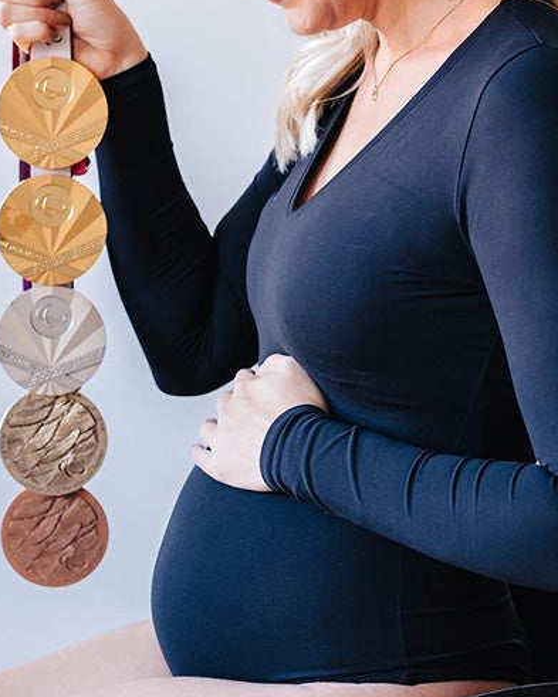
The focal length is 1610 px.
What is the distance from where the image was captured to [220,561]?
1132 millimetres

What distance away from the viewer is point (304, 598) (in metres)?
1.09

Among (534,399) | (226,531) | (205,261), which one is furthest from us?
(205,261)

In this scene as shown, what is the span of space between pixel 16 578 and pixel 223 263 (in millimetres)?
932

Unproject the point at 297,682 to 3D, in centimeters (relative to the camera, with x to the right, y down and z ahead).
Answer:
(1, 23, 108)

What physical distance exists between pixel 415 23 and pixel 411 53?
2 cm

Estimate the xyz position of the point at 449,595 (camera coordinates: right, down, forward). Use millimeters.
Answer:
(116, 169, 1097)

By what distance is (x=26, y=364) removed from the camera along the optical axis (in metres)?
1.30

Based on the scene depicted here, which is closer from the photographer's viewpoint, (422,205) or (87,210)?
(422,205)

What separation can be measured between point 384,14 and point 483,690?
50 centimetres

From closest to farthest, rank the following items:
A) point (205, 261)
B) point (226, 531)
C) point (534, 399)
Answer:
point (534, 399) → point (226, 531) → point (205, 261)

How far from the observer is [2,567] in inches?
88.7

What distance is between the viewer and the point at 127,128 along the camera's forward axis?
1395 millimetres

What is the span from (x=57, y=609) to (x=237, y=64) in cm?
80

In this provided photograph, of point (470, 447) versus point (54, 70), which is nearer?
point (470, 447)

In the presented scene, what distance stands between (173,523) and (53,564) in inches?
6.6

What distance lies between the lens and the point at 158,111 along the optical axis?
4.62ft

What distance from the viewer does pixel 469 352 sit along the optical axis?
1.08 meters

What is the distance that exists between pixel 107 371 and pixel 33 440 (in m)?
0.87

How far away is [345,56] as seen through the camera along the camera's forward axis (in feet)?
4.40

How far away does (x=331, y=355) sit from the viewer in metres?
1.10

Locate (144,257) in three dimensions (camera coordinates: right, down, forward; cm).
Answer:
(-12, -8, 145)
